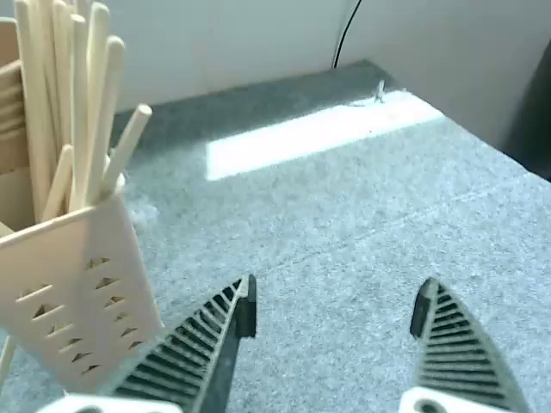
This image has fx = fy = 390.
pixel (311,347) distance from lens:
286 millimeters.
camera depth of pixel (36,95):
168 millimeters.
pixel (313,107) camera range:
517 millimeters.
